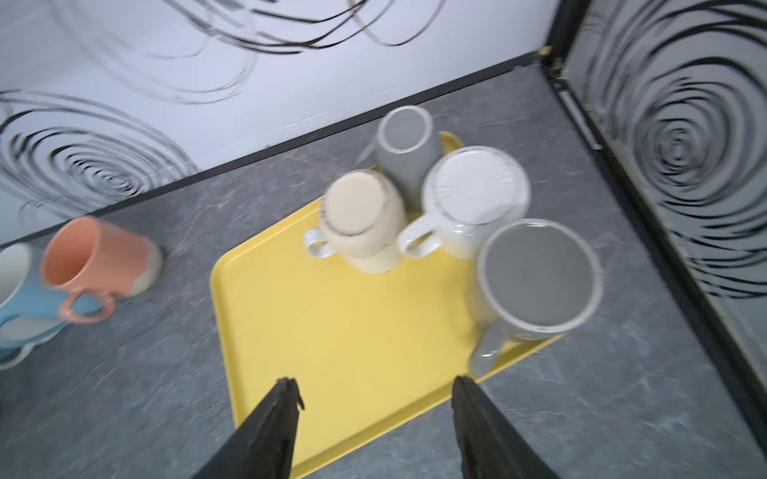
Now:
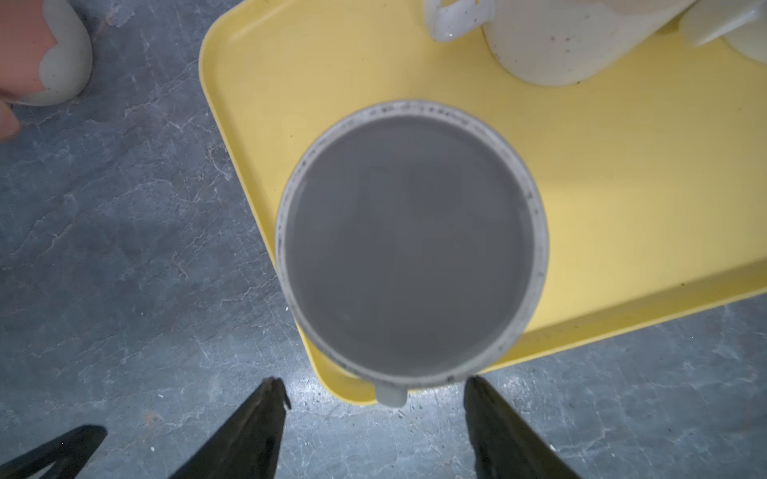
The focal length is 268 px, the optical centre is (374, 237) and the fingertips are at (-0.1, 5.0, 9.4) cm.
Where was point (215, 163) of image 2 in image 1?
[209, 323]
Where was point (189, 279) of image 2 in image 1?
[177, 401]
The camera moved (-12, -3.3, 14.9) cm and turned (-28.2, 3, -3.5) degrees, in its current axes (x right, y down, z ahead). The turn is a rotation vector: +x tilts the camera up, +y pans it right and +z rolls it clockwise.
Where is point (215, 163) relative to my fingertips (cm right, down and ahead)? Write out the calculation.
Match in image 1: (209, 323)
Lens distortion: small, but non-square pixels can throw off triangulation
Depth by eye ≈ 20.7 cm
Right of the camera ≈ -12.3 cm
Down from the camera ≈ -5.4 cm
From the fingertips = (right, down, depth) - fingertips = (-12.3, -5.4, 20.7) - (-0.1, 5.0, 9.4) = (-12.2, -10.4, 11.3) cm
Between the fingers? no
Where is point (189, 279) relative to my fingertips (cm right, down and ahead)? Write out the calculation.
Match in image 1: (177, 401)
Lens distortion: small, but non-square pixels can throw off triangulation
Depth by eye ≈ 22.2 cm
Right of the camera ≈ -15.3 cm
Down from the camera ≈ 3.3 cm
From the fingertips = (right, down, depth) - fingertips = (-15.3, 3.3, 22.2) - (-0.1, 5.0, 9.4) = (-15.2, -1.7, 12.8) cm
Between the fingers? no
